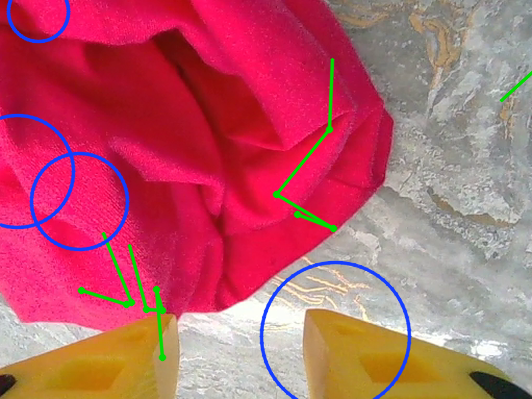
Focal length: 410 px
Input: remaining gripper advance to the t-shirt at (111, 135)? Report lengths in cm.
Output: approximately 5 centimetres
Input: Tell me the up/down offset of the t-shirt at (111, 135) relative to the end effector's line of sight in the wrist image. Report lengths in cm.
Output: up by 3 centimetres
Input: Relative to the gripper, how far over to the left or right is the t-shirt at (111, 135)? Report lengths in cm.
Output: left by 4 centimetres
